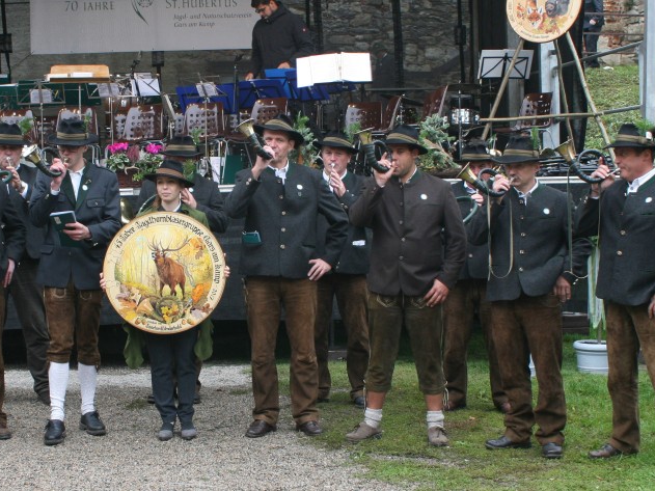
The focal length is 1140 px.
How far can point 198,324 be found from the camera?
23.9 feet

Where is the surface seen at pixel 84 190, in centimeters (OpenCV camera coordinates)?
(-158, -36, 735)

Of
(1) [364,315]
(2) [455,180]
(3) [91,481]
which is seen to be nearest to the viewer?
(3) [91,481]

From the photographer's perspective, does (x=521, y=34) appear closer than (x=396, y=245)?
No

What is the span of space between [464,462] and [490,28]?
9583mm

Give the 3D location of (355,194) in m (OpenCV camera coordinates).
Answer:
(0.21, -0.38, 8.65)

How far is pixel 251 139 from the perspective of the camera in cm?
712

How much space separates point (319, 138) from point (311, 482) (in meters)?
7.23

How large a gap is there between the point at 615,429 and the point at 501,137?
755 centimetres

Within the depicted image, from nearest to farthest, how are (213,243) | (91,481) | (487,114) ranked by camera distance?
(91,481) → (213,243) → (487,114)

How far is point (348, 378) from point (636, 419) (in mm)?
3087

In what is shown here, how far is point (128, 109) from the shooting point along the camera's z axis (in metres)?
12.9

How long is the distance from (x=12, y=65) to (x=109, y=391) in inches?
374

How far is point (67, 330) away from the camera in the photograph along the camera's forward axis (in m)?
7.24

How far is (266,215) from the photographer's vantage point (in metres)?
7.46

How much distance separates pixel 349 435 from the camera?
7.15 metres

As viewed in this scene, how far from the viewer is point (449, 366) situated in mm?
8435

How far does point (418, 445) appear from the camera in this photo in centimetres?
705

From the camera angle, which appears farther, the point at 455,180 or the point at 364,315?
the point at 455,180

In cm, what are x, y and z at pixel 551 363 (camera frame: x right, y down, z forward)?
(134, 71, 695)

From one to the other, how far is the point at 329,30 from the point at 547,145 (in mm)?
5768

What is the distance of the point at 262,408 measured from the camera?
24.3ft

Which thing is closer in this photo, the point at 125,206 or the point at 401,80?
the point at 125,206
